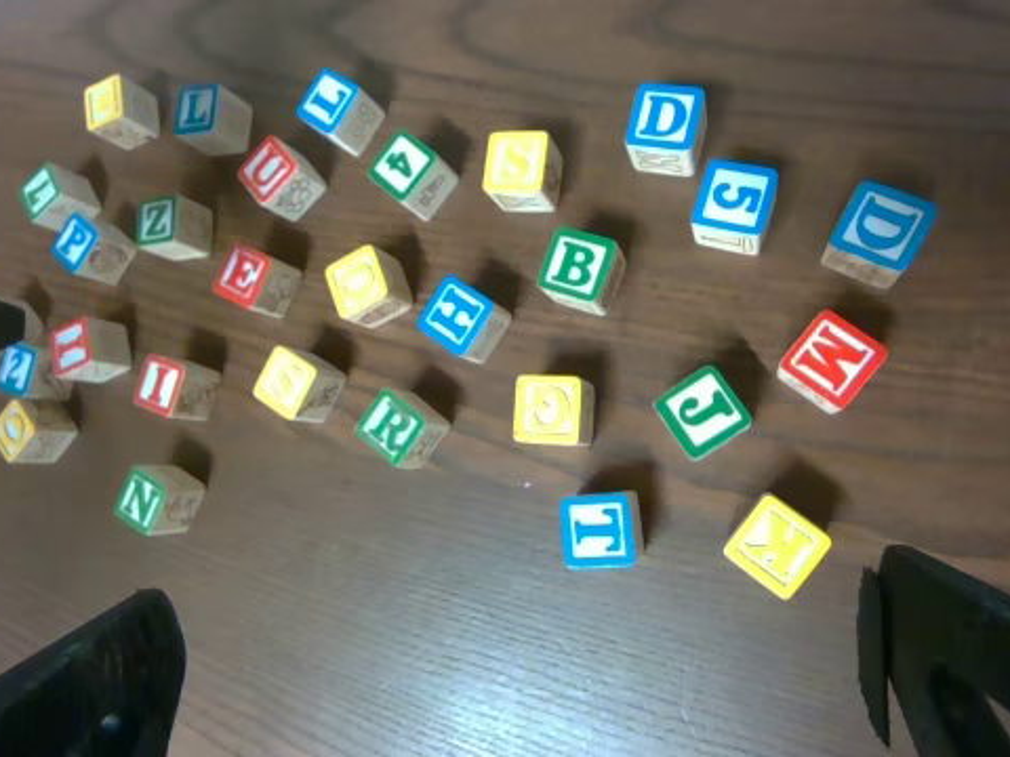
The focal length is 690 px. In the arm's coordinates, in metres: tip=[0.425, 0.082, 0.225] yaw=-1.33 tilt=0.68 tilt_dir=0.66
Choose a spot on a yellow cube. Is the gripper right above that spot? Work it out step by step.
Yellow cube: at (777, 545)
Going straight down, the gripper lands at: (663, 542)
Offset right in the picture ≈ 0.048 m
Offset up in the picture ≈ 0.001 m
Picture right, in the arm's axes = (cos(yaw), sin(yaw)) = (cos(-1.33), sin(-1.33)) = (0.238, -0.971)
Picture up, in the arm's axes = (-sin(yaw), cos(yaw)) = (0.971, 0.238)
Move = offset right × picture right + offset up × picture up = 0.048 × (0.238, -0.971) + 0.001 × (0.971, 0.238) = (0.012, -0.046) m
Goal = tip + move = (0.425, 0.082) + (0.012, -0.046) = (0.437, 0.036) m
Length of the move = √(0.012² + (-0.046)²) = 0.048 m
Lined up (within 0.02 m)? 0.048 ≥ 0.02, so no
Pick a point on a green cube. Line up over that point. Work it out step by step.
Green cube: at (703, 413)
Going straight down, the gripper lands at: (663, 542)
Offset right in the picture ≈ 0.022 m
Offset up in the picture ≈ 0.054 m
Picture right, in the arm's axes = (cos(yaw), sin(yaw)) = (cos(-1.33), sin(-1.33)) = (0.238, -0.971)
Picture up, in the arm's axes = (-sin(yaw), cos(yaw)) = (0.971, 0.238)
Move = offset right × picture right + offset up × picture up = 0.022 × (0.238, -0.971) + 0.054 × (0.971, 0.238) = (0.058, -0.009) m
Goal = tip + move = (0.425, 0.082) + (0.058, -0.009) = (0.483, 0.073) m
Length of the move = √(0.058² + (-0.009)²) = 0.059 m
Lined up to begin with (within 0.02 m)? 0.059 ≥ 0.02, so no
